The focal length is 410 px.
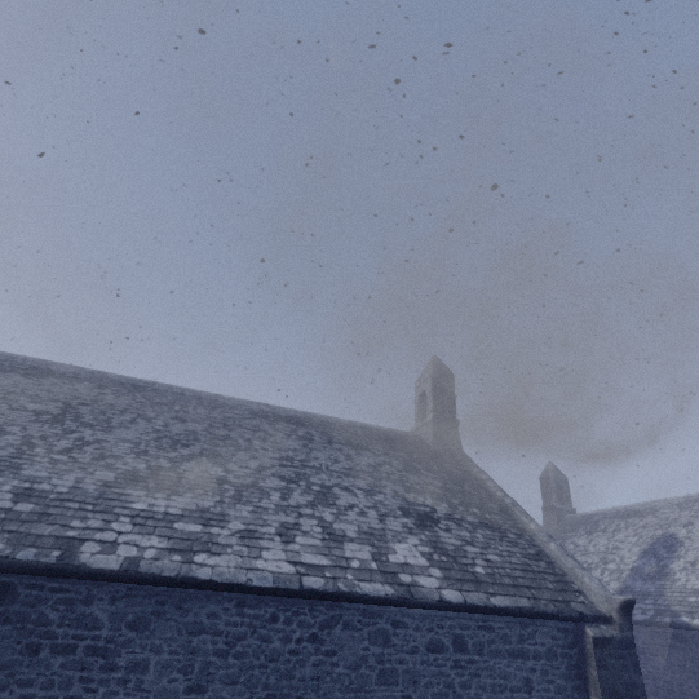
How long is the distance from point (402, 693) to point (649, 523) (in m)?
21.8

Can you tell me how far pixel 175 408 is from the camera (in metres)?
13.6

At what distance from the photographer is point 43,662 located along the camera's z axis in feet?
19.8

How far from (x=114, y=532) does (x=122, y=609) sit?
1.40 metres

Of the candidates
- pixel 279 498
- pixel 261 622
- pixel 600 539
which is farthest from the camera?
pixel 600 539

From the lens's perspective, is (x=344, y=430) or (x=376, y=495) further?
(x=344, y=430)

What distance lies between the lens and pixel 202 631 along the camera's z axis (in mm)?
6852

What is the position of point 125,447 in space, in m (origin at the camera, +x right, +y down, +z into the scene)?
(-5.71, 2.61, 10.34)

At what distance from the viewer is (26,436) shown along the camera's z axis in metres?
9.67

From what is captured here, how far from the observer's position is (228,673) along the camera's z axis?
21.9 feet

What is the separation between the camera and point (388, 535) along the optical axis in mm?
9912

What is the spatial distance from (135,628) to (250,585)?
191cm

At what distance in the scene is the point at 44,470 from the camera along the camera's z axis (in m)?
8.64

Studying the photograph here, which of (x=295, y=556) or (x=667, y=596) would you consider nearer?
(x=295, y=556)

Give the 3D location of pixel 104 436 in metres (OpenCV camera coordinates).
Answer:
(-6.42, 2.37, 10.62)

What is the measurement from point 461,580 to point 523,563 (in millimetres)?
2404

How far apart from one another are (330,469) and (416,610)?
485 cm

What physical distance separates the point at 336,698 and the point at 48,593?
5.20m

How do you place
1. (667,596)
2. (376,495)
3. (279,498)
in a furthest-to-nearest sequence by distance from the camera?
(667,596)
(376,495)
(279,498)

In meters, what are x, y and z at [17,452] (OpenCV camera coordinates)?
(-7.36, 2.38, 8.96)

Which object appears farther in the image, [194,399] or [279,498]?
[194,399]

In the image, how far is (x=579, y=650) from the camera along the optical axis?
29.0ft

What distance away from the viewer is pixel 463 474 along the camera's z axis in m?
14.8
